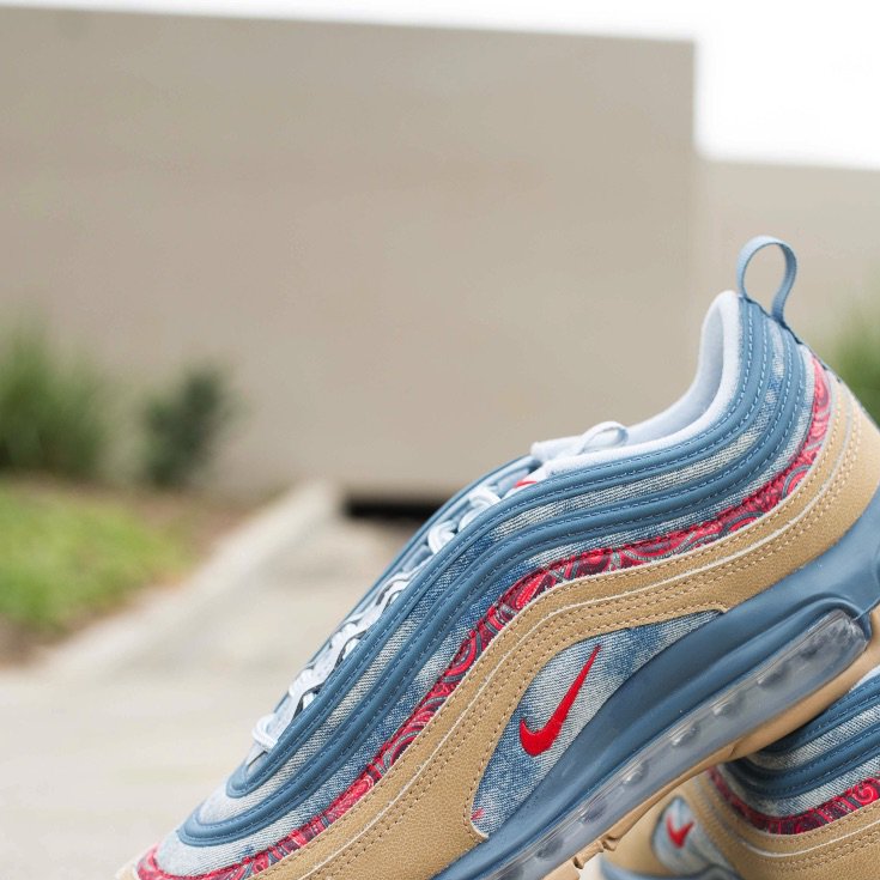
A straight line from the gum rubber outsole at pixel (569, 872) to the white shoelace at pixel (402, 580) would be 110 mm long.
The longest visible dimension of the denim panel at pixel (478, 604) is 239 mm.
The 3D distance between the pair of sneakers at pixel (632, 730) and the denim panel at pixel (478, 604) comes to 61 mm.
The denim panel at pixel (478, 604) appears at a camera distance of 619 mm.
